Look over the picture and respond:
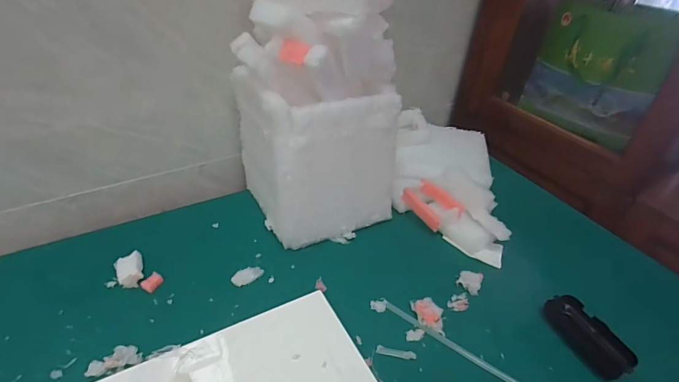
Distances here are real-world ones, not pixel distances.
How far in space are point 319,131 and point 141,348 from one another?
1.142ft

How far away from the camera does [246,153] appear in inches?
26.79

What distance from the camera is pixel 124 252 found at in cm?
56.8

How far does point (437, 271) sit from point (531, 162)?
16.10 inches

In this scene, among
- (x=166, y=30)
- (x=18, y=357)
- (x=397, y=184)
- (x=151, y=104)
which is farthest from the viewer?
(x=397, y=184)

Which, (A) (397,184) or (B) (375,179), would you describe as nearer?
(B) (375,179)

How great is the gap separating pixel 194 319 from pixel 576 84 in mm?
848

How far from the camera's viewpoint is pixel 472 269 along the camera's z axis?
587 millimetres

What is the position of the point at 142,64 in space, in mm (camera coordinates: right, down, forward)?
(-295, -190, 567)

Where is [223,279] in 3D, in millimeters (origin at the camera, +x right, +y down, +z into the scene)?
(-168, 128, 548)

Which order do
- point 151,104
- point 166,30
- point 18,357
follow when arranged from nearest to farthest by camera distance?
1. point 18,357
2. point 166,30
3. point 151,104

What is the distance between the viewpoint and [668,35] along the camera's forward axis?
2.165ft

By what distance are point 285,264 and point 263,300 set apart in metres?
0.068

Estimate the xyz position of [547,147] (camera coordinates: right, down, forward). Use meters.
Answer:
(0.434, -0.092, 0.790)

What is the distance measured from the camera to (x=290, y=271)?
0.568 m

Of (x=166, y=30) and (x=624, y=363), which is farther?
(x=166, y=30)

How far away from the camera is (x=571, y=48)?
0.767 meters

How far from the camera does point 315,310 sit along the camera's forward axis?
1.666ft

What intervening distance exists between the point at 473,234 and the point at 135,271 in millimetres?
522

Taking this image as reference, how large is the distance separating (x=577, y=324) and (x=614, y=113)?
1.594 ft

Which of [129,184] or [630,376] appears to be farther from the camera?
[129,184]

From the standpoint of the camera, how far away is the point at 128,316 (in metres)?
0.496

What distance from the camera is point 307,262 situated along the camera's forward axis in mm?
584
